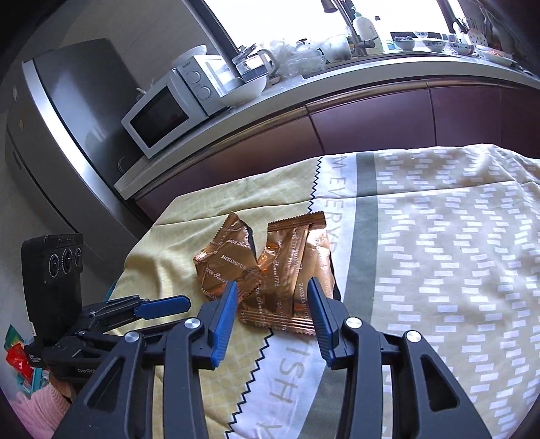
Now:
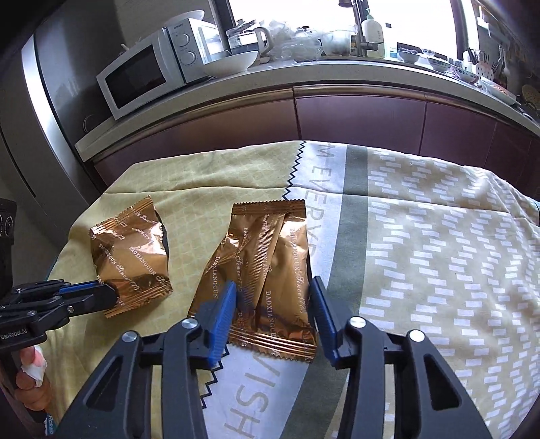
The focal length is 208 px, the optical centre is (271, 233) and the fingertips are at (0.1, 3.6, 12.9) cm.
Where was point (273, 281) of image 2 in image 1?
[304, 275]
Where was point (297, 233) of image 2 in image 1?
[320, 238]
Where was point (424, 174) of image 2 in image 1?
[426, 164]
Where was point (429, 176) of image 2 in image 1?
[431, 165]
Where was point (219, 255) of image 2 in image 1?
[261, 263]
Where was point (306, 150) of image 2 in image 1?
[323, 165]
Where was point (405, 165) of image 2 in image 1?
[408, 161]
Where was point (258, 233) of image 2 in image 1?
[289, 242]
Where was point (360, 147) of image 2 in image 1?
[367, 152]
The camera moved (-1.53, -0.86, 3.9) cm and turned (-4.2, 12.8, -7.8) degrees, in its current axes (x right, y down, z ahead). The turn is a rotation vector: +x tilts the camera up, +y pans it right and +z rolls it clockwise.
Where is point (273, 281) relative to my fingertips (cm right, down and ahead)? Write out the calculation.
In image 1: (304, 275)
Lens distortion: small
With the camera's turn undone = (304, 275) rotated by (4.2, -12.8, 7.8) degrees = (252, 260)
Shift in x = 252 - 273 = -21 px
Pixels from centre = 252 - 271 = -19 px
Depth = (focal length * move right - pixels from centre * move ahead) / shift = (208 * (-1.53) - (-19) * 3.9) / (-21) = (-318.24 - (-74.1)) / (-21) = -244.14 / (-21) = 11.6 cm
Right of the camera = (x - centre x) * depth / focal length = (273 - 271) * 11.6 / 208 = 0.1 cm
Down from the camera = (y - centre y) * depth / focal length = (281 - 233) * 11.6 / 208 = 2.7 cm
Offset = (right, down, depth) - fingertips = (0.1, 2.7, 11.6) - (0.1, 3.6, 12.9) = (0.0, -0.9, -1.3) cm
Would closing now pinch that exact spot? maybe
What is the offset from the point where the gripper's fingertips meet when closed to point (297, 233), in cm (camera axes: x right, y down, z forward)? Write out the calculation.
In image 1: (320, 238)
Lens distortion: small
With the camera's turn undone = (320, 238) rotated by (4.2, -12.8, 7.8) degrees = (273, 226)
Shift in x = 273 - 297 = -24 px
Pixels from centre = 273 - 271 = 2 px
Depth = (focal length * move right - pixels from centre * move ahead) / shift = (208 * (-1.53) - 2 * 3.9) / (-24) = (-318.24 - 7.8) / (-24) = -326.04 / (-24) = 13.6 cm
Right of the camera = (x - centre x) * depth / focal length = (297 - 271) * 13.6 / 208 = 1.7 cm
Down from the camera = (y - centre y) * depth / focal length = (233 - 233) * 13.6 / 208 = 0.0 cm
Offset = (right, down, depth) - fingertips = (1.7, 0.0, 13.6) - (0.1, 3.6, 12.9) = (1.6, -3.6, 0.7) cm
Would closing now pinch that exact spot? no
